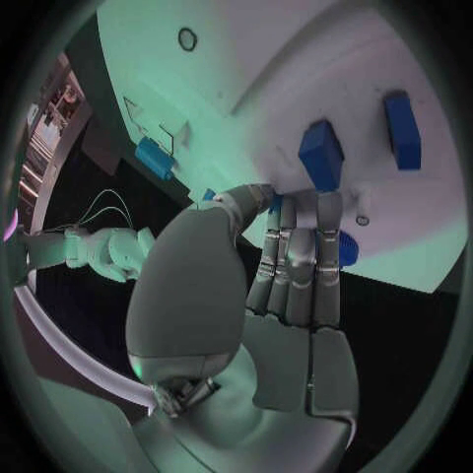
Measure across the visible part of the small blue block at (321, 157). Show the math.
Real size ≈ 2.7 cm
Edges: (309, 127), (335, 190)
Size in the image = √((335 - 309)² + (190 - 127)²) = 68 px
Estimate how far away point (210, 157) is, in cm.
12.7
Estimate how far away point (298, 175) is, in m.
0.082
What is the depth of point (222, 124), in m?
0.083
